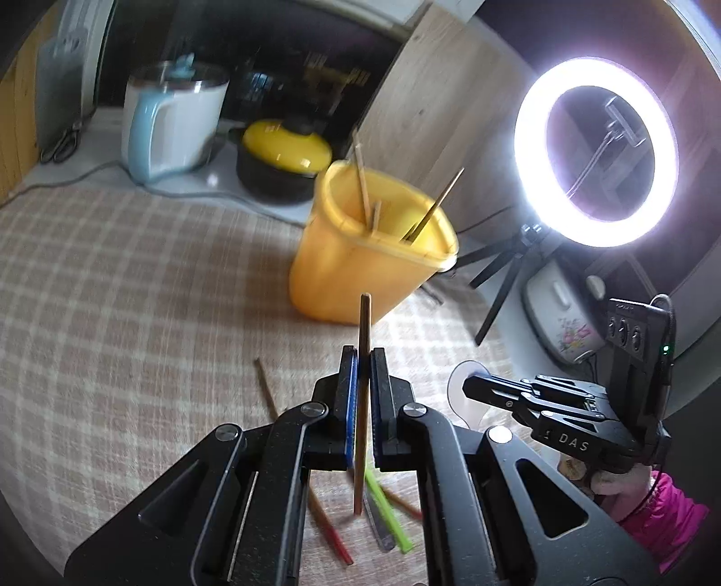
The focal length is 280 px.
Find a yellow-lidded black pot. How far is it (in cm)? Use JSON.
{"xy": [279, 157], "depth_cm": 33.7}
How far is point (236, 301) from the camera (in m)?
0.282
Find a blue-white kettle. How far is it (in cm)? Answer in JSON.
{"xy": [166, 126], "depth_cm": 25.2}
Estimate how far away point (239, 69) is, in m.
0.376
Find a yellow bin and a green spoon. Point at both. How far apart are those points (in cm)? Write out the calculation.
Yellow bin: at (360, 266), depth ≈ 23.8 cm
Green spoon: at (387, 509), depth ≈ 19.8 cm
Difference across the image ≈ 22.9 cm
Depth difference = 23.8 − 19.8 = 4.0 cm
Straight-line distance = √(difference across the image² + depth difference²) = √(22.9² + 4.0²) = 23.2 cm
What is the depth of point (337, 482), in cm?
21.3
